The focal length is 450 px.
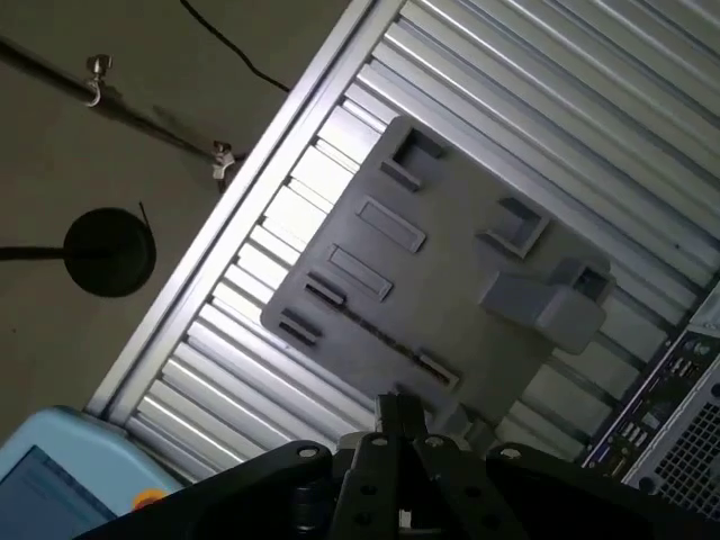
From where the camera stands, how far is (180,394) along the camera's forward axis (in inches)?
14.87

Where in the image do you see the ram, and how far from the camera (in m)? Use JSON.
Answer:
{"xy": [381, 335], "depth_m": 0.365}

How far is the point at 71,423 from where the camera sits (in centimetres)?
34.6

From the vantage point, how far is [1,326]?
1188mm

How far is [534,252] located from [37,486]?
44.0cm

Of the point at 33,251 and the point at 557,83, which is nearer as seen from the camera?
the point at 557,83

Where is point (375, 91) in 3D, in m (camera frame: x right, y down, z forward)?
(0.012, -0.149, 0.362)

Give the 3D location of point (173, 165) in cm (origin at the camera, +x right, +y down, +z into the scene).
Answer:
(-48.9, -28.5, 115.8)

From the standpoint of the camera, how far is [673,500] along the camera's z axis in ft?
0.917

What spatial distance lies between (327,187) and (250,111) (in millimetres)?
894

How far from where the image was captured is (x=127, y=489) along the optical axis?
1.137ft

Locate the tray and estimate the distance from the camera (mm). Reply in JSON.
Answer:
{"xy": [451, 282], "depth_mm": 362}

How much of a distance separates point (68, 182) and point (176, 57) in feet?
1.424

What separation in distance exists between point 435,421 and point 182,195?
101.1 centimetres

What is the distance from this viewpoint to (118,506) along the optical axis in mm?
348

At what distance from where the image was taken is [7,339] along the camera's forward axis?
3.905 ft

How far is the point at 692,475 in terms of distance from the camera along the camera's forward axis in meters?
0.281

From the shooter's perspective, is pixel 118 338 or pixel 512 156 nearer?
pixel 512 156

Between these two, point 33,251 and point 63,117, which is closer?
point 33,251
